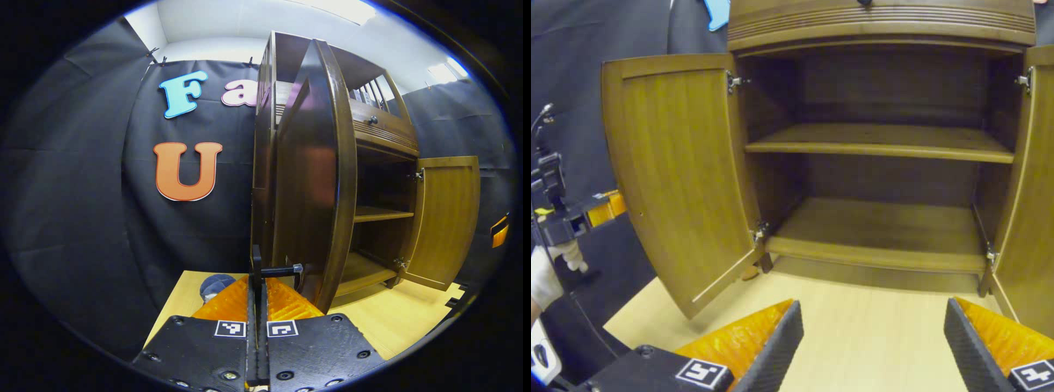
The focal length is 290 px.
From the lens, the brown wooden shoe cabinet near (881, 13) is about 35.2 centimetres away.
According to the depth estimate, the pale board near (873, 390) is 36.4 centimetres from the camera.
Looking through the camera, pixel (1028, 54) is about 26.9 centimetres away.
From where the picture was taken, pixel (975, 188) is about 72.1 centimetres away.
